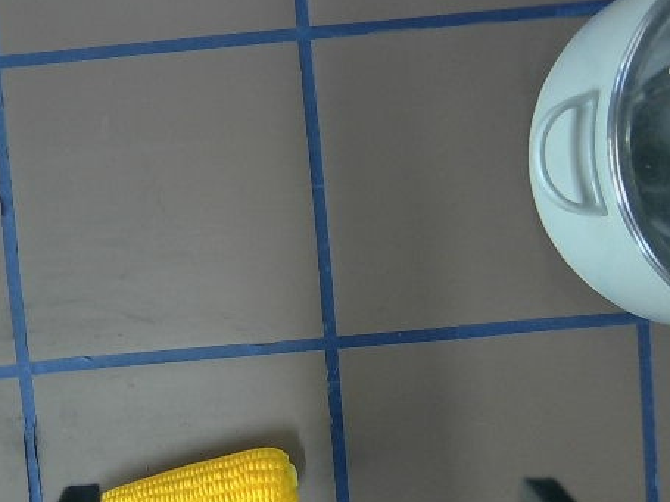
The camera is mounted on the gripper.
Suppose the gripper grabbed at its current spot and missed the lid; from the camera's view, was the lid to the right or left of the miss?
right
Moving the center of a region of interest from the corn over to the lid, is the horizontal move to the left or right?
right
